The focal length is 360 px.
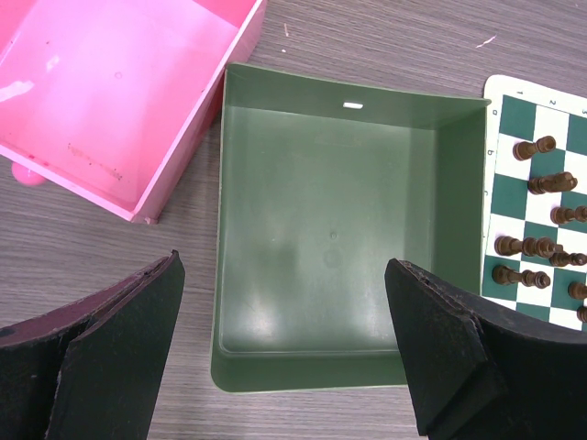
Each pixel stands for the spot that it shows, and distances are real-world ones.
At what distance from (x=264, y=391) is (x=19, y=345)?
0.180 m

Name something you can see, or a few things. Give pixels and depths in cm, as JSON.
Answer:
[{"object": "green tray", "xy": [321, 230], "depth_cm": 28.3}, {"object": "pink box", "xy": [102, 82], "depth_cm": 25.6}]

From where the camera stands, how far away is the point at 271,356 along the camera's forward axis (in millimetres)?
269

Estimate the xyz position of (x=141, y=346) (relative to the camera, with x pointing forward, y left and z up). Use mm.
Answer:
(107, 46, -37)

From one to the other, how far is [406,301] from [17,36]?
30.4cm

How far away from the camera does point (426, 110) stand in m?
0.263

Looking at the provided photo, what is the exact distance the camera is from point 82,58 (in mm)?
254

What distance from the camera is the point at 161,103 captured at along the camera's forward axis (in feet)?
0.865

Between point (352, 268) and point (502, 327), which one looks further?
point (352, 268)

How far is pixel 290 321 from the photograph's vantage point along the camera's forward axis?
0.903 ft

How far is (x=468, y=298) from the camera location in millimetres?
98

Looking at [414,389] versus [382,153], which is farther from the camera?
[382,153]

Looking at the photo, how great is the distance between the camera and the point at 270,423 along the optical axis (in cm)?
27.1

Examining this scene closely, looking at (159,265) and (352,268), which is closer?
(159,265)

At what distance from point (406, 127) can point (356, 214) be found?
0.086m

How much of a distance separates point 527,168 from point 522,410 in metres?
0.321

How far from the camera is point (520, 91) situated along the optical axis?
327 millimetres

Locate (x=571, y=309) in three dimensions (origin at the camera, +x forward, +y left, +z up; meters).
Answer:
(0.328, -0.256, -0.080)
